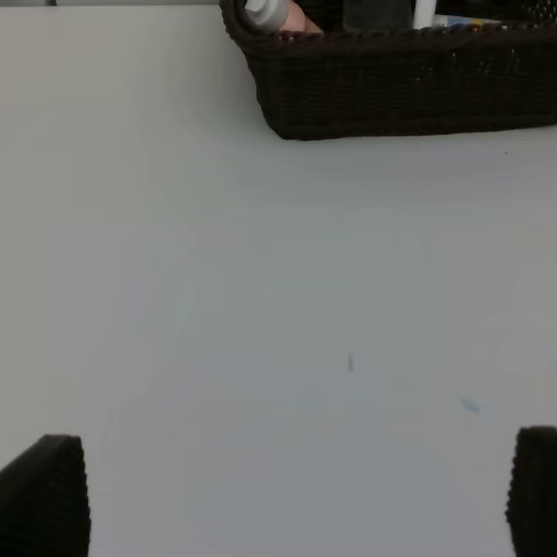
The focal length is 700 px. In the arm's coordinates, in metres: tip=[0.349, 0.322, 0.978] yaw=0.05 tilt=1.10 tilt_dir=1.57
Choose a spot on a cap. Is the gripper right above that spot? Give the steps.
Cap: at (274, 20)
Spot straight below the gripper: below the picture
Offset right in the picture ≈ 0.007 m
Offset up in the picture ≈ 0.337 m
Picture right, in the arm's axes = (cos(yaw), sin(yaw)) = (cos(0.05), sin(0.05)) = (0.999, 0.050)
Picture up, in the arm's axes = (-sin(yaw), cos(yaw)) = (-0.050, 0.999)
Move = offset right * picture right + offset up * picture up = 0.007 * (0.999, 0.050) + 0.337 * (-0.050, 0.999) = (-0.010, 0.337) m
New position = tip + move = (0.349, 0.322) + (-0.010, 0.337) = (0.339, 0.659) m
Length of the move = sqrt((-0.010)^2 + 0.337^2) = 0.337 m
Lined up (within 0.02 m)? 0.337 >= 0.02, so no
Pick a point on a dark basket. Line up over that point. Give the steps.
Dark basket: at (521, 72)
Spot straight below the gripper: below the picture
Offset right in the picture ≈ 0.167 m
Offset up in the picture ≈ 0.336 m
Picture right, in the arm's axes = (cos(yaw), sin(yaw)) = (cos(0.05), sin(0.05)) = (0.999, 0.050)
Picture up, in the arm's axes = (-sin(yaw), cos(yaw)) = (-0.050, 0.999)
Move = offset right * picture right + offset up * picture up = 0.167 * (0.999, 0.050) + 0.336 * (-0.050, 0.999) = (0.150, 0.344) m
New position = tip + move = (0.349, 0.322) + (0.150, 0.344) = (0.499, 0.666) m
Length of the move = sqrt(0.150^2 + 0.344^2) = 0.375 m
Already lined up (within 0.02 m)? 0.375 >= 0.02, so no
